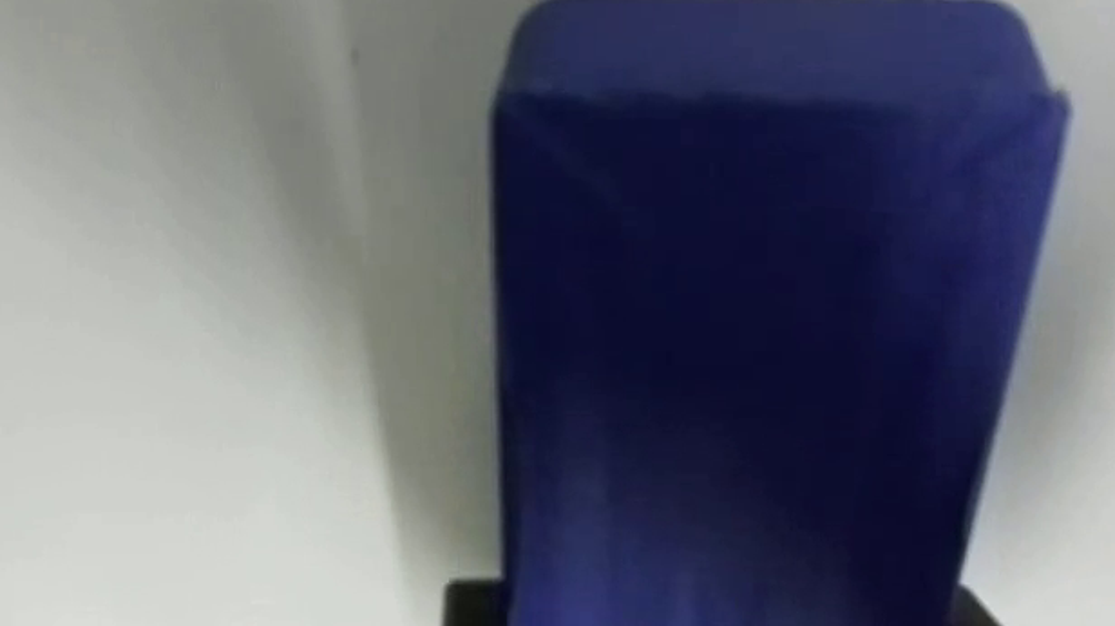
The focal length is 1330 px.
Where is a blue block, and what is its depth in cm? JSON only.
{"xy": [759, 458], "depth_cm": 14.1}
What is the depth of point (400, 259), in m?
0.17
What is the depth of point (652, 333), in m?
0.14
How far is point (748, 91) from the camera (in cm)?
12.2
